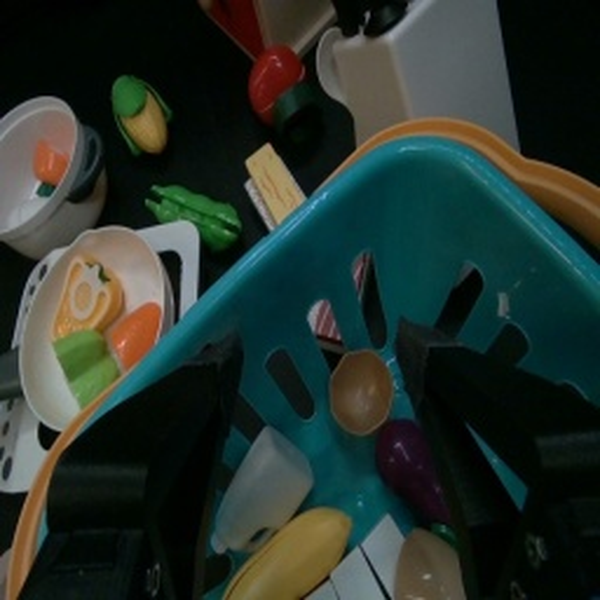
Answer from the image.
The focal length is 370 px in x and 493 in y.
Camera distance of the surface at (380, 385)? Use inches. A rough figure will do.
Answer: 9in.
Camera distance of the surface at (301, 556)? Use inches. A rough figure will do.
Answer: 9in.
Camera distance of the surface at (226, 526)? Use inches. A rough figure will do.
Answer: 9in.
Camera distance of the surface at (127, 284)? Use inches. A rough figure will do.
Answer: 13in.
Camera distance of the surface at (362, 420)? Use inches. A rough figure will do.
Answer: 9in.
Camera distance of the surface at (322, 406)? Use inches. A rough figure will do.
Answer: 11in.
